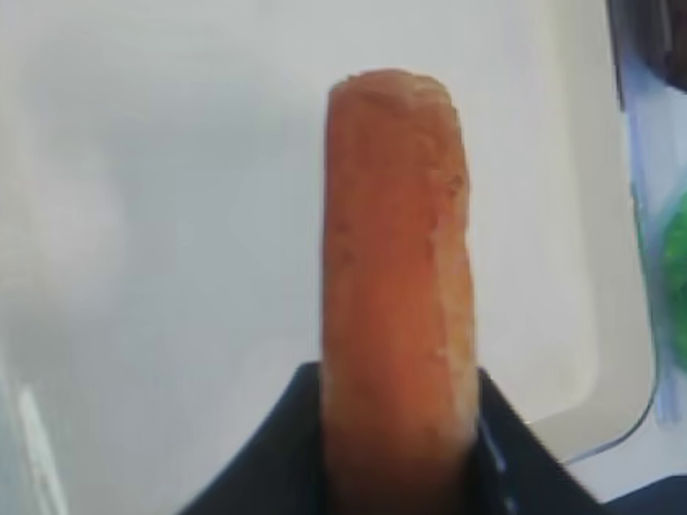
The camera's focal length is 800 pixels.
Relative to the camera, the spot at [342, 427] sits at a depth of 9.0 centimetres.
The nearer to the camera, of the spot at [437, 432] and the spot at [82, 59], is the spot at [437, 432].
Comparing how far the spot at [643, 501] and the spot at [296, 12] are from the camera, the farther is the spot at [643, 501].
